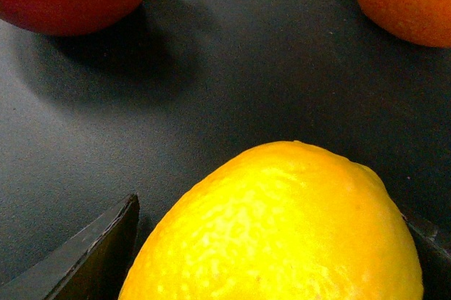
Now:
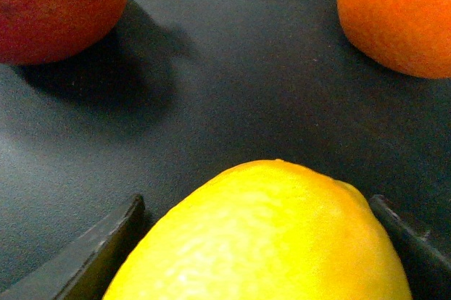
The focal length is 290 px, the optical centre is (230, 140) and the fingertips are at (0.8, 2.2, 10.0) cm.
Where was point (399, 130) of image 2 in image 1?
[413, 99]
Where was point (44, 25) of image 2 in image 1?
out of view
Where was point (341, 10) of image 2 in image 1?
out of view
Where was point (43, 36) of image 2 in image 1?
[85, 5]
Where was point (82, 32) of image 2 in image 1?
[118, 2]
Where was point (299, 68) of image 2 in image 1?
[316, 40]
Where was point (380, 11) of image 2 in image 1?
out of view
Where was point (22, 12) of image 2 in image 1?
out of view
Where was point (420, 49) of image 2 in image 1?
[433, 16]
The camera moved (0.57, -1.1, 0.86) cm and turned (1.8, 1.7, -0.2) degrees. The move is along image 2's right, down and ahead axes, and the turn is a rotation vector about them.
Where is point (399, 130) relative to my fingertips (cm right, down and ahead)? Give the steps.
In image 1: (413, 99)
Lens distortion: small, but the shift is too small to rely on once the turn is undone
Depth by eye ~ 13.3 cm
Right of the camera = (x - centre x) * depth / focal length = (399 - 230) * 13.3 / 290 = 7.8 cm
Down from the camera = (y - centre y) * depth / focal length = (130 - 140) * 13.3 / 290 = -0.5 cm
Offset = (right, down, depth) - fingertips = (7.8, -0.5, 13.3) - (0.8, 2.2, 10.0) = (7.0, -2.7, 3.3) cm
Between the fingers? no
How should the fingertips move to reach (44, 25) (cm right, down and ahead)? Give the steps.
In image 1: out of view, so can't triangulate
Depth by eye ~ 8.6 cm
Right of the camera = (x - centre x) * depth / focal length = (44 - 230) * 8.6 / 290 = -5.5 cm
Down from the camera = (y - centre y) * depth / focal length = (25 - 140) * 8.6 / 290 = -3.4 cm
Offset = (right, down, depth) - fingertips = (-5.5, -3.4, 8.6) - (0.8, 2.2, 10.0) = (-6.3, -5.6, -1.4) cm
Between the fingers? no
